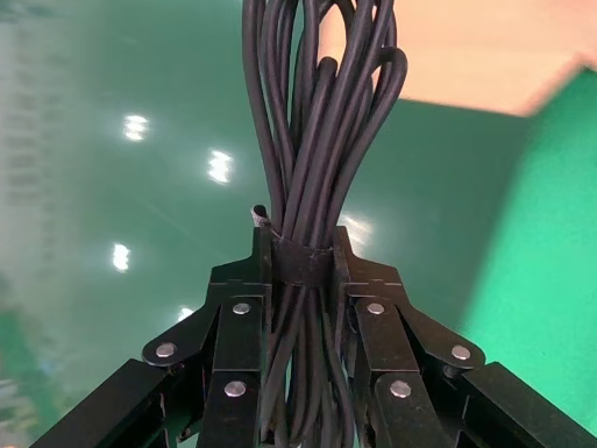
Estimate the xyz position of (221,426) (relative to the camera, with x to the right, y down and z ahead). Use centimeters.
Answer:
(-1.3, 3.5, 8.5)

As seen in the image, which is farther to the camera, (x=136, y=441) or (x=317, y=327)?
(x=317, y=327)

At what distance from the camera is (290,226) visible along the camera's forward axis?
149 mm

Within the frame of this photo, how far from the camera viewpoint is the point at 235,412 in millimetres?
88

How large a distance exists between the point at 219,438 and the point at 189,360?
2.5 cm

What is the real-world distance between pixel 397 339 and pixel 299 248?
0.149ft

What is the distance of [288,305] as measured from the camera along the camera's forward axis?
15.2 cm

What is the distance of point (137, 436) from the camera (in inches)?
3.68

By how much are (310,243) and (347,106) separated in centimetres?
4.1

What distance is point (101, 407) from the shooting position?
0.089m

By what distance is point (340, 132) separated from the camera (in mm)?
140

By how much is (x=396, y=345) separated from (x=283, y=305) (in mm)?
49

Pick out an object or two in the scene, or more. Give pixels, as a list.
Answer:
- data cable (315, 125)

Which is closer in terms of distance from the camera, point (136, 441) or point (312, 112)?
point (136, 441)

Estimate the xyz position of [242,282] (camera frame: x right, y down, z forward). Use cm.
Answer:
(-1.5, 1.6, 13.1)

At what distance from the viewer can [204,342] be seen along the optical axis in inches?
4.30

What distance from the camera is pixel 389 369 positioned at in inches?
4.00
